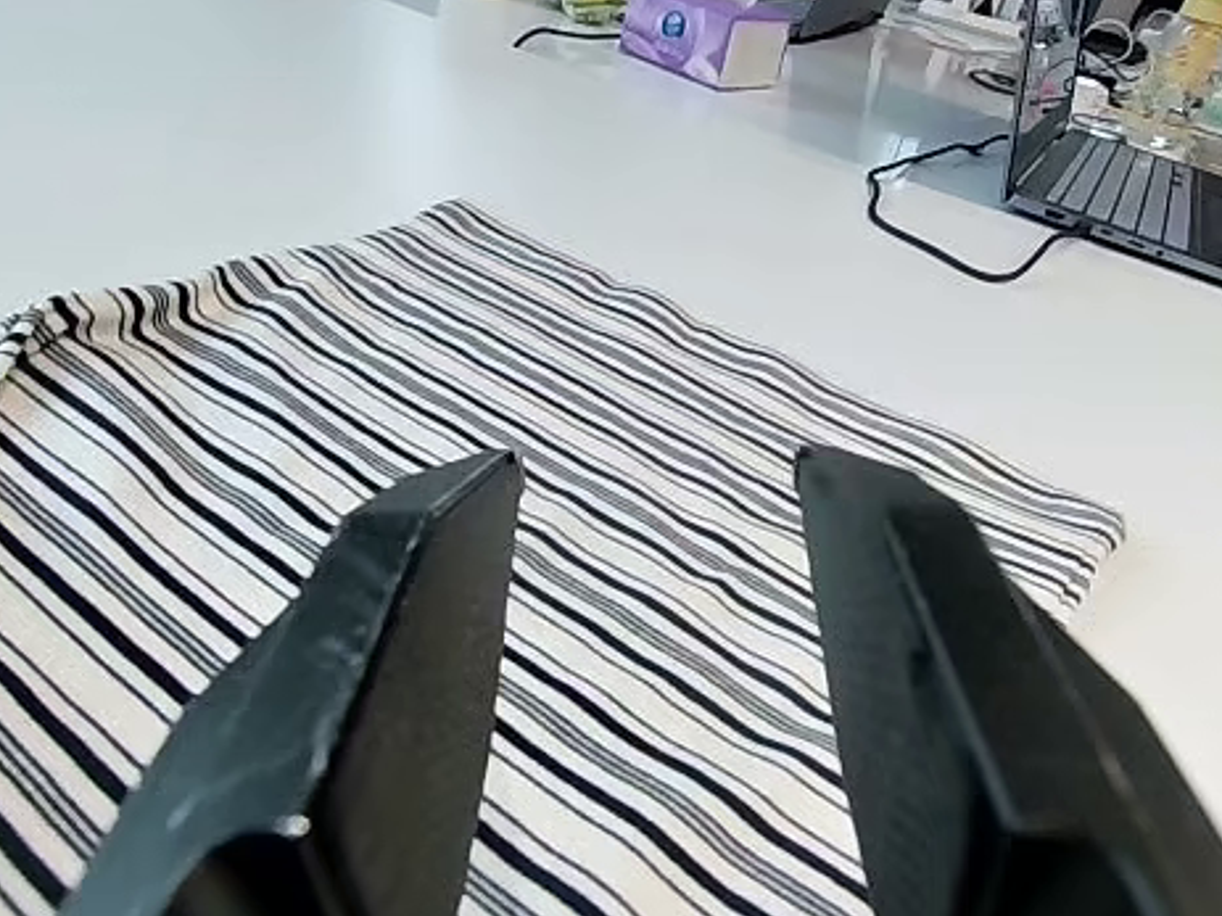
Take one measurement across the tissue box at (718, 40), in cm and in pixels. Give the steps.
True size ≈ 14.6 cm
Opposite edges: (627, 15), (782, 58)
Size in the image = √((782 - 627)² + (58 - 15)²) = 161 px
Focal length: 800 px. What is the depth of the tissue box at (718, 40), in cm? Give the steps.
Depth = focal length · true size / size in the image = 800 · 14.6 / 161 = 72.5 cm
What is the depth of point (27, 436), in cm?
22.8
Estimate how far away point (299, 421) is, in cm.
25.5
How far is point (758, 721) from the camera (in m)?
0.201
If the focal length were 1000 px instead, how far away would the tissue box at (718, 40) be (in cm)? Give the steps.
Depth = focal length · true size / size in the image = 1000 · 14.6 / 161 = 90.7 cm
